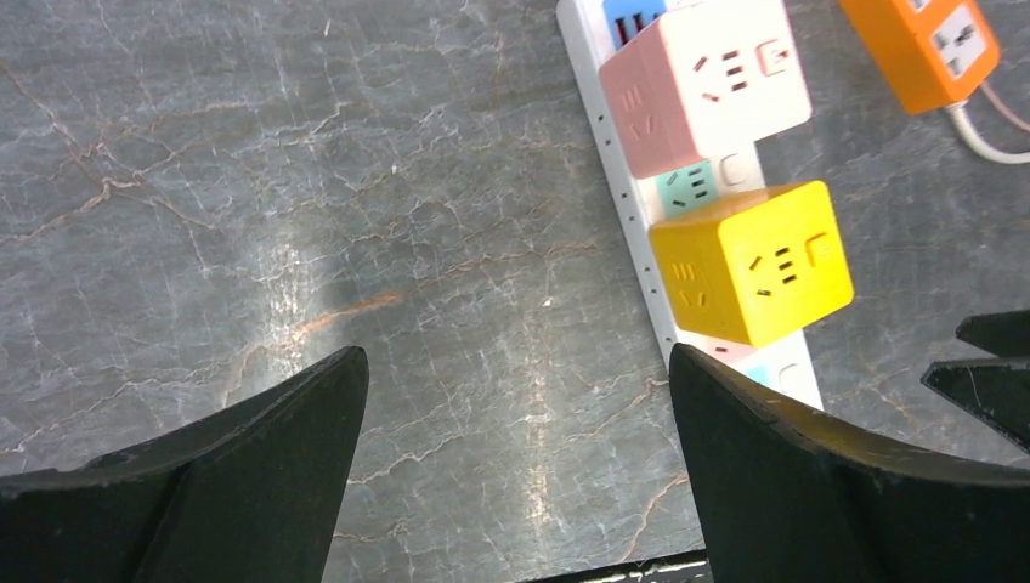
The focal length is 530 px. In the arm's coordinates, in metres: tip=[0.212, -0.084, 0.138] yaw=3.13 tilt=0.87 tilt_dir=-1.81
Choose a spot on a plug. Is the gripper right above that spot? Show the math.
Plug: pixel (702, 81)
Going straight down, the gripper lands at: (453, 318)
Error right in the image ≈ 0.087 m
Error up in the image ≈ 0.099 m
Image right, in the arm's axes = (cos(yaw), sin(yaw)) = (cos(3.13), sin(3.13)) = (-1.000, 0.012)
Image up, in the arm's axes = (-sin(yaw), cos(yaw)) = (-0.012, -1.000)
Move = error right · image right + error up · image up = 0.087 · (-1.000, 0.012) + 0.099 · (-0.012, -1.000) = (-0.088, -0.098) m
Target = tip + move = (0.212, -0.084) + (-0.088, -0.098) = (0.124, -0.182) m
Distance to move = √((-0.088)² + (-0.098)²) = 0.132 m
Lined up (within 0.02 m)? 0.132 ≥ 0.02, so no
